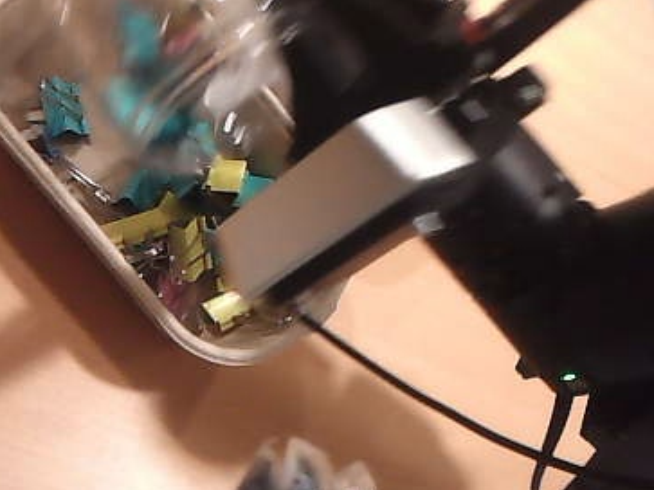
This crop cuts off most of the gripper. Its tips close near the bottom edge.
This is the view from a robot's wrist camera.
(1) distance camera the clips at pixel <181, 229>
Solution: 35.5 cm.
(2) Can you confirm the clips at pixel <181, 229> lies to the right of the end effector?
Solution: Nope.
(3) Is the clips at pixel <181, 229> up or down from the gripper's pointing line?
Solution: Down.
